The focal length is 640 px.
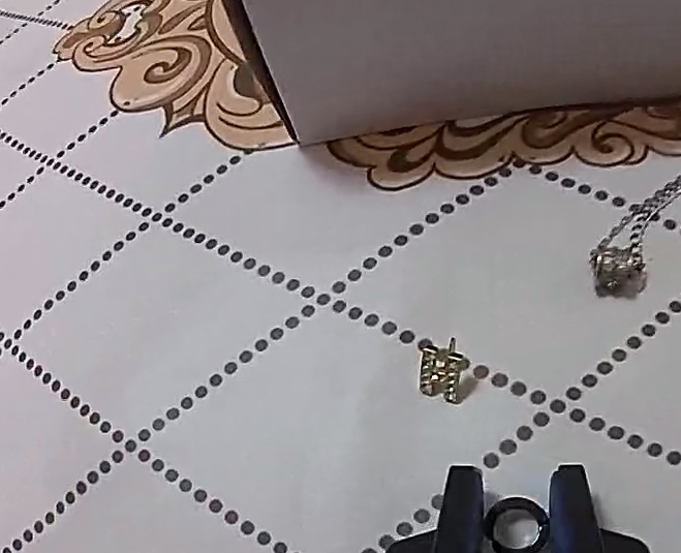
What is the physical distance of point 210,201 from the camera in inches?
7.19

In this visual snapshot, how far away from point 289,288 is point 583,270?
0.241ft

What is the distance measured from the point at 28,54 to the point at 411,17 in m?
0.202

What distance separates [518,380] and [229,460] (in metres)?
0.070

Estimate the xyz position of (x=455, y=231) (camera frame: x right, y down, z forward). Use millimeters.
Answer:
(29, -12, 158)

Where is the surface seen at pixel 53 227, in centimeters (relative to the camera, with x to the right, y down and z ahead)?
(-9.7, -1.7, 19.6)

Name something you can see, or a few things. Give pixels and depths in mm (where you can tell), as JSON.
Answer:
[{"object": "pendant necklace", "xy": [619, 268]}, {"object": "tablecloth", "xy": [94, 289], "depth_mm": 179}, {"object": "gold earring", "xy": [442, 369], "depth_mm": 142}, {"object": "open white cardboard box", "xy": [569, 5], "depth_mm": 135}, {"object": "ring", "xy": [518, 529]}]

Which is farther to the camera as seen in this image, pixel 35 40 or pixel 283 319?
pixel 35 40

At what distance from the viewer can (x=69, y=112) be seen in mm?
223

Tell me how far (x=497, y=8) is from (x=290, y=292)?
0.086 m

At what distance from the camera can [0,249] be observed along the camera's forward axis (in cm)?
19.9

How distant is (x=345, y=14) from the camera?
0.457 ft

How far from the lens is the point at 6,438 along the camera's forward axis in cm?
16.5

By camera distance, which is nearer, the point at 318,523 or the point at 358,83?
the point at 318,523

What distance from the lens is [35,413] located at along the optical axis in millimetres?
165

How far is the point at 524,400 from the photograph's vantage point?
0.135m

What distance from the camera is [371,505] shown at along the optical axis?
0.133 metres

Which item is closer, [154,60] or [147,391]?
[147,391]
